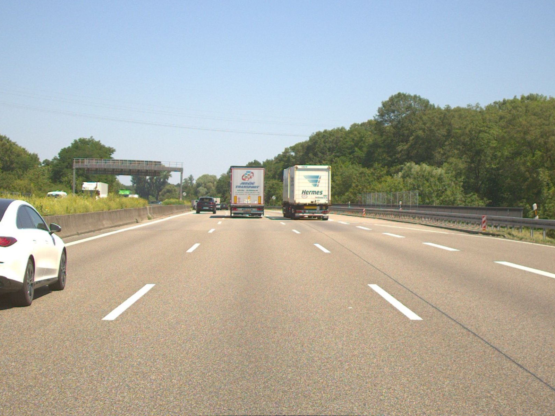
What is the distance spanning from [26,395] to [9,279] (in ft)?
17.9

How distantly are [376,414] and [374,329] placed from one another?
5.35m

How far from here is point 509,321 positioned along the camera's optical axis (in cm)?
1475

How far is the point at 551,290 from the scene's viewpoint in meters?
19.8

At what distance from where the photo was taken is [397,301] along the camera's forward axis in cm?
1751

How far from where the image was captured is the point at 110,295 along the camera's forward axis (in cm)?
1829

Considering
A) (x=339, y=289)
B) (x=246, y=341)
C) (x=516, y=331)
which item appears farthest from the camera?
(x=339, y=289)

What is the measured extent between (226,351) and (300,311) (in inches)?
166

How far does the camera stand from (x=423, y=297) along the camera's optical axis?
18117 millimetres

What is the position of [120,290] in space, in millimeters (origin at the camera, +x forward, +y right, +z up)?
(19080, -2516, -1320)

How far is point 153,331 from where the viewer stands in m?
13.4

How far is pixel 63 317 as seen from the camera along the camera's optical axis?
1483cm

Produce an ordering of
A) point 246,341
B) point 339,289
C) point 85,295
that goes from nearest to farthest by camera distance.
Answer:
point 246,341, point 85,295, point 339,289

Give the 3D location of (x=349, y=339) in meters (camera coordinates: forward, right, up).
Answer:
(12.78, 0.78, -1.40)

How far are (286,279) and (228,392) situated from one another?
40.6 ft

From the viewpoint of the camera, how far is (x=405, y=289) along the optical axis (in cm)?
1981

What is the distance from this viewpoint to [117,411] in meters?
8.55

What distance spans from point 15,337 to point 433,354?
14.8 feet

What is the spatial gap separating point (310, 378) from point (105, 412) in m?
2.19

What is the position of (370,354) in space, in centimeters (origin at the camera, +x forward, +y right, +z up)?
(1159, 90, -142)

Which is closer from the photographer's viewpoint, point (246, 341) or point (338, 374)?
point (338, 374)

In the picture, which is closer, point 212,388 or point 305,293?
point 212,388

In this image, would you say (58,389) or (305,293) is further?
(305,293)
